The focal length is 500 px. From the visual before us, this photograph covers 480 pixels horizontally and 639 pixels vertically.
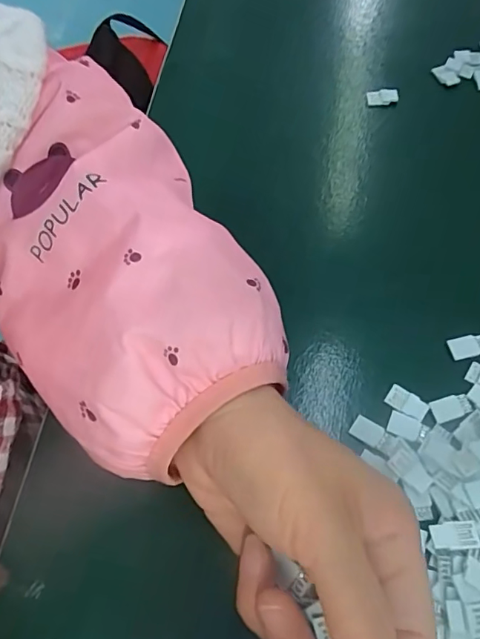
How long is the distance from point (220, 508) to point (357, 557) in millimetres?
67

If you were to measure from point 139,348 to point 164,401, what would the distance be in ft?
0.073

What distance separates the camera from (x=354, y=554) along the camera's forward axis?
0.157m

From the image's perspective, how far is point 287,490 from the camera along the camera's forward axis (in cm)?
16.7

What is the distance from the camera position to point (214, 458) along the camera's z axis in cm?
18.6

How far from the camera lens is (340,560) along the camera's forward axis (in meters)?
0.157

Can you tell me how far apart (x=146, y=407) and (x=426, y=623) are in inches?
4.94

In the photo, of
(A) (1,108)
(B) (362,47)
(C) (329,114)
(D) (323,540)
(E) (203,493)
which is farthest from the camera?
(B) (362,47)

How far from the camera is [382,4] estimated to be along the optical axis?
397 mm

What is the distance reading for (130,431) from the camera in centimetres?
19.1

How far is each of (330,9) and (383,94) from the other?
0.368ft

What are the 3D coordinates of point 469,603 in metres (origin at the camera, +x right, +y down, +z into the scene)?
(0.094, 0.116, 0.202)

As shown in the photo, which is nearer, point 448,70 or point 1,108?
point 1,108

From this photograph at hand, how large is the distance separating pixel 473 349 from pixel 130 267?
0.186 metres

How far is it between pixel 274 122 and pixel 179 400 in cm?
23.7

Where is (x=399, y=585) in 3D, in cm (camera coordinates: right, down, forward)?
(5.7, 9.5, 17.7)

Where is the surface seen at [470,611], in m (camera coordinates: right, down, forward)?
(0.094, 0.119, 0.201)

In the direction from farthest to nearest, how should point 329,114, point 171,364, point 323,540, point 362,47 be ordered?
point 362,47
point 329,114
point 171,364
point 323,540

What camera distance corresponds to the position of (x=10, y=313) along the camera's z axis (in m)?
0.242

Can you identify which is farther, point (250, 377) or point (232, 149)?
point (232, 149)

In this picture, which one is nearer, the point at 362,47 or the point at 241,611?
the point at 241,611

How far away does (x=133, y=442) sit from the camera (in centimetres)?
19.4

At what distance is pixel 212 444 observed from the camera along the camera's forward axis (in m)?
0.186
